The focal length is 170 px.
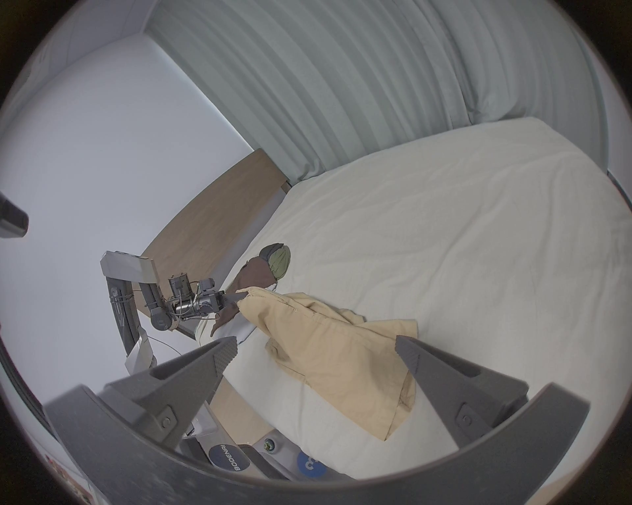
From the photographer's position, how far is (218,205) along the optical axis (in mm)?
1052

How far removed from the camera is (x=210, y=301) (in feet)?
1.293

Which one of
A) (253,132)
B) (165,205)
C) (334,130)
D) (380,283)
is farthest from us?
(253,132)

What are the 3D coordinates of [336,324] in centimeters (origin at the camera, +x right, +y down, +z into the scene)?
(4.2, 14.5, 33.0)

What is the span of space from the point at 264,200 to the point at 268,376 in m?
1.244

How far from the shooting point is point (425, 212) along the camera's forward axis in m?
0.459

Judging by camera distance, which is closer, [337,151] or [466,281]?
[466,281]

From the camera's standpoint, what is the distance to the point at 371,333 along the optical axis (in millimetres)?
287

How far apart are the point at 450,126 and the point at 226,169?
159.4cm

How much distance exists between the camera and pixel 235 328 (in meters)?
0.575

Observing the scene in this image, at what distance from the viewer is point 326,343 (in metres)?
0.316

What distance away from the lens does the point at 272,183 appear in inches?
54.92

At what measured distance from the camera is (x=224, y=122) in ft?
3.773

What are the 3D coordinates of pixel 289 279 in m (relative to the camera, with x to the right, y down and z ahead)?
(-0.098, 0.101, 0.641)

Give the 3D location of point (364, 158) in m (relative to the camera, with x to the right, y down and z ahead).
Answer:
(0.344, -0.659, 1.074)

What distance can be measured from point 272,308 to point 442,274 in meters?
0.409

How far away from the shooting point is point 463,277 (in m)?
0.281

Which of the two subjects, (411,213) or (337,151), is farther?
(337,151)

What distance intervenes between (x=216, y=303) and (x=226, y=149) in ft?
4.398

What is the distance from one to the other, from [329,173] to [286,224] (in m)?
0.571

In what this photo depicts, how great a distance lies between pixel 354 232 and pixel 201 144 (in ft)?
4.372

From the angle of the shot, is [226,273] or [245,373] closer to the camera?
[245,373]

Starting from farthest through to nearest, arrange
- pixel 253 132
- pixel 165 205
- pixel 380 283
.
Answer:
pixel 253 132 → pixel 165 205 → pixel 380 283
